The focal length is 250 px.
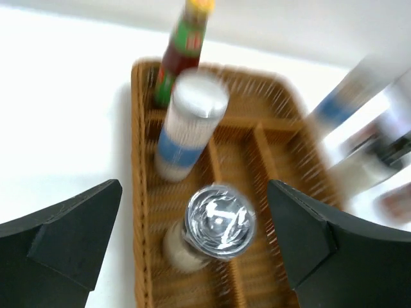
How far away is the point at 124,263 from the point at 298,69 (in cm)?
60.9

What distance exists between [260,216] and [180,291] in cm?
15.3

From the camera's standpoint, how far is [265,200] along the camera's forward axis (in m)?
0.368

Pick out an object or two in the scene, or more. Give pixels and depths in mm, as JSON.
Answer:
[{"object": "grey-lidded jar", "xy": [220, 221], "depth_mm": 210}]

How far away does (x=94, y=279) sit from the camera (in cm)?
11.6

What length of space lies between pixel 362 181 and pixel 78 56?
540 millimetres

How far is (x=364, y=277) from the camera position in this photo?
2.43 inches

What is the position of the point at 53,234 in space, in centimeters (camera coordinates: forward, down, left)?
(8.5, 2.6, 5.0)

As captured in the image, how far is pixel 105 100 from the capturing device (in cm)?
41.6

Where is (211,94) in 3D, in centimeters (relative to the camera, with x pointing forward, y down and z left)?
(26.6, -6.7, -1.1)

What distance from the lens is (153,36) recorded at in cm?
54.7

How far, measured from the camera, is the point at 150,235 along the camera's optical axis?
31.6 centimetres

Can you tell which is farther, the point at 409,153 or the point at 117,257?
the point at 409,153

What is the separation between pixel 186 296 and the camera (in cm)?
29.3

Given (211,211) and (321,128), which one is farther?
(321,128)

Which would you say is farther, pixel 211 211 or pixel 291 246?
pixel 211 211

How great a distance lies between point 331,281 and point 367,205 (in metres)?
0.479

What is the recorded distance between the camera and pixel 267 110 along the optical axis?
506 millimetres
